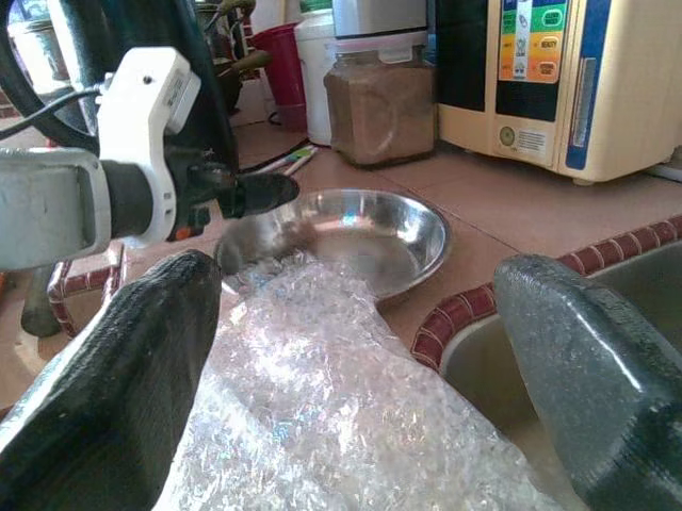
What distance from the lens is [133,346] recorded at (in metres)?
0.06

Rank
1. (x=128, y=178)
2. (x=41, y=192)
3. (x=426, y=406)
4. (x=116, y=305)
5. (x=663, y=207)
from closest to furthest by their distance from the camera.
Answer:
(x=116, y=305)
(x=426, y=406)
(x=41, y=192)
(x=128, y=178)
(x=663, y=207)

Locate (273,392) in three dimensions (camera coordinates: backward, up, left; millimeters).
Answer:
(-189, -64, 30)

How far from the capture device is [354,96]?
18.75 inches

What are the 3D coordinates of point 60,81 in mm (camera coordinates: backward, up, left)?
(-571, 228, 379)

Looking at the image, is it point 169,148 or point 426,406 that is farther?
point 169,148

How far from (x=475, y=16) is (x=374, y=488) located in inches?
17.04

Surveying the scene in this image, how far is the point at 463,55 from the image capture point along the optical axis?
450 millimetres

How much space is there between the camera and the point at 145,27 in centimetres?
42.5

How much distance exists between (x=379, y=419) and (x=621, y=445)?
0.12 meters

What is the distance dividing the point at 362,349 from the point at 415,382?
1.24 inches

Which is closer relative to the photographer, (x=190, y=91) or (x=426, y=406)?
(x=426, y=406)

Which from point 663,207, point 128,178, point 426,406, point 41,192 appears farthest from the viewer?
point 663,207

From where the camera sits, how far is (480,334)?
0.894 ft

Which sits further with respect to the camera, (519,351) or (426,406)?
(426,406)

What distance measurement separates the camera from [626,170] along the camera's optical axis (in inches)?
14.34

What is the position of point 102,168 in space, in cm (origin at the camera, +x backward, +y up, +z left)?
(-21.7, 4.2, 12.2)

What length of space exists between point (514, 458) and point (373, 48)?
0.43m

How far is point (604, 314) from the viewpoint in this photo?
0.07 metres

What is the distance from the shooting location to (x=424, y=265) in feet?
0.97

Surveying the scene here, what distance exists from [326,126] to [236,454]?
51.1 centimetres

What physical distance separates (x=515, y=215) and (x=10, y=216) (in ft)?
1.15

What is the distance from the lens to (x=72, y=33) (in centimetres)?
41.6
